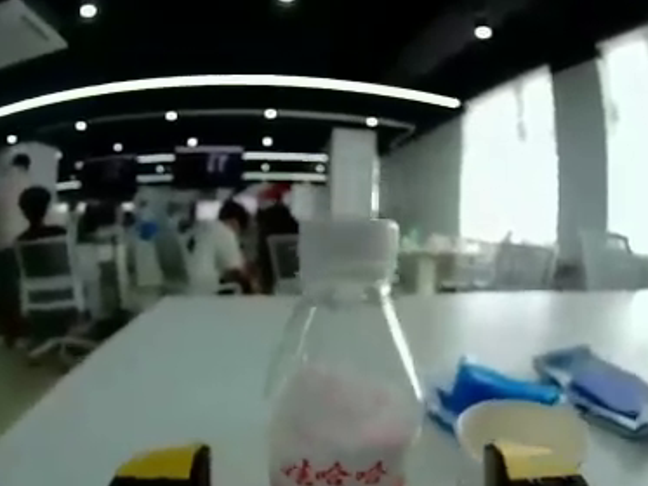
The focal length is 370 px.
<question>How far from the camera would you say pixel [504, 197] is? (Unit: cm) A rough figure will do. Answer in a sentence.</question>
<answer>The z-distance from the camera to pixel [504, 197] is 363 cm.</answer>
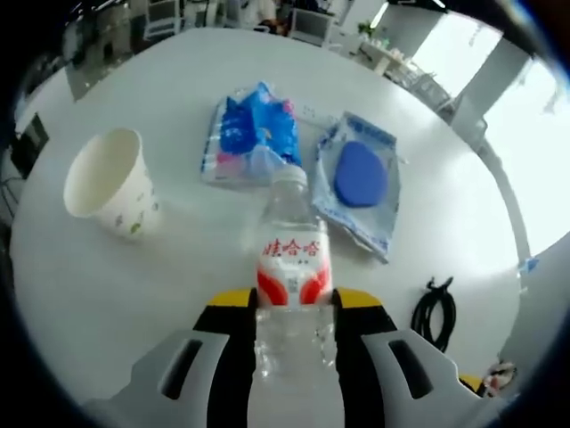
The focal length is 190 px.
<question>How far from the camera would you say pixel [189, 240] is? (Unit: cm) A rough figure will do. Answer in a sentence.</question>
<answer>The z-distance from the camera to pixel [189, 240] is 14 cm.</answer>
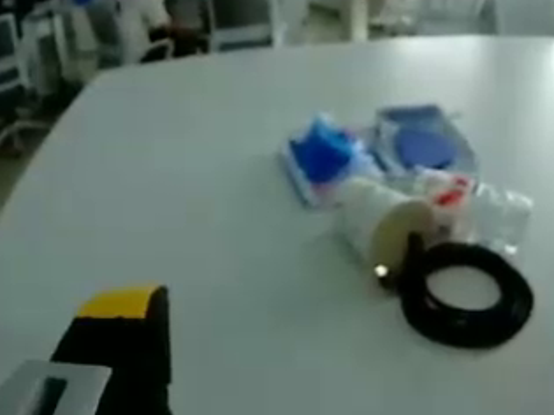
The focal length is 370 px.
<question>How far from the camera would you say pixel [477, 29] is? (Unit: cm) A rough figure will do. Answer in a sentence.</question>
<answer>The z-distance from the camera to pixel [477, 29] is 211 cm.</answer>
